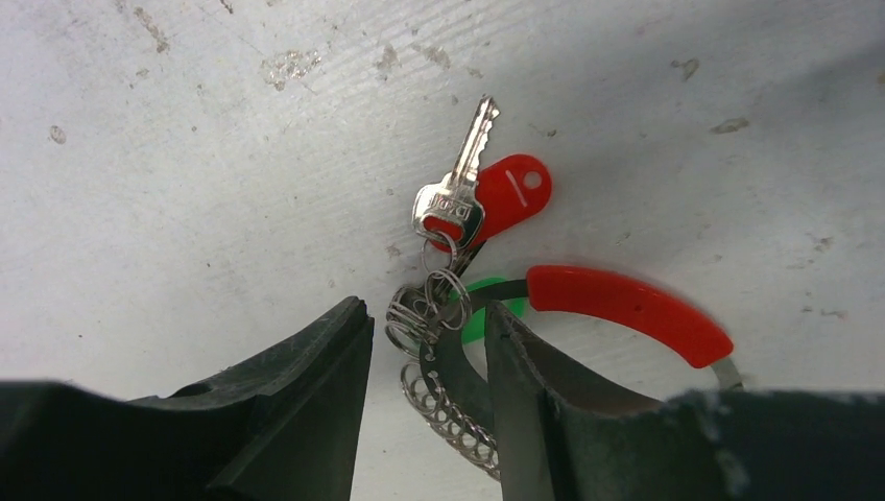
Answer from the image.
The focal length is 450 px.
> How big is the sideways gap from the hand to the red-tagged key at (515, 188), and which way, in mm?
31 millimeters to the right
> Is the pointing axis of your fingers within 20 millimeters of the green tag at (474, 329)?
no
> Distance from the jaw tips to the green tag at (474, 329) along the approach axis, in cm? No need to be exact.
roughly 1 centimeter
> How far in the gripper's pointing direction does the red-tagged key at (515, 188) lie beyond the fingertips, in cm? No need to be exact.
roughly 4 centimeters
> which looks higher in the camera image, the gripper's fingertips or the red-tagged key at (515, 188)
the red-tagged key at (515, 188)
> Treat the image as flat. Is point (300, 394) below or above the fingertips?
below
